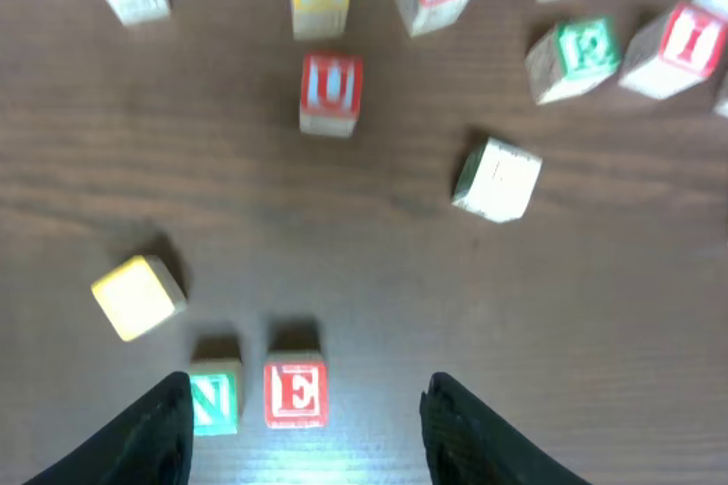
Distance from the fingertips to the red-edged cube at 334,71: 180 mm.
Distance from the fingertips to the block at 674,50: 271 mm.
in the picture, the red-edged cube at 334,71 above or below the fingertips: Above.
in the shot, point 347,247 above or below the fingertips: Above.
